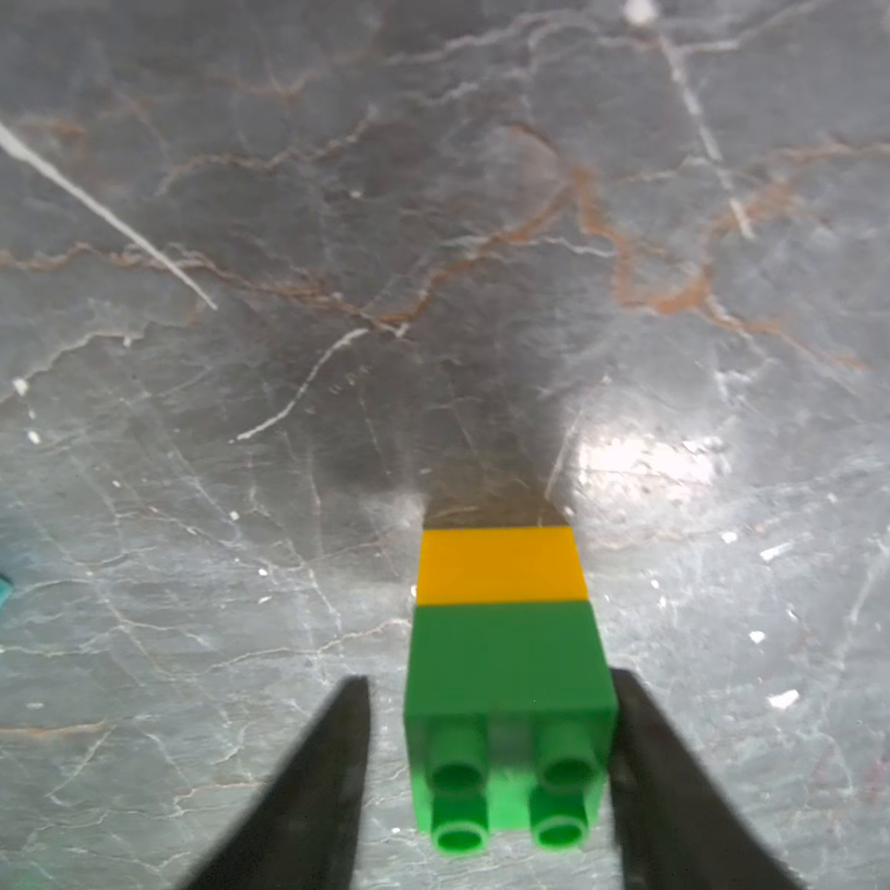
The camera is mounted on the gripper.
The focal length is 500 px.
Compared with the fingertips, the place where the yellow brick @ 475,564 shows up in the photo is higher.
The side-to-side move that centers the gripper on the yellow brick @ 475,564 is 0.1 inches to the left.
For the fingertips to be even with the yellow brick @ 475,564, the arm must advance 0.5 inches.
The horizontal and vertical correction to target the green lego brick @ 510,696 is 0.1 inches to the right and 0.7 inches up.
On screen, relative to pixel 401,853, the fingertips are higher.
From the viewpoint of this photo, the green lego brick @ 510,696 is 3.0 inches away.
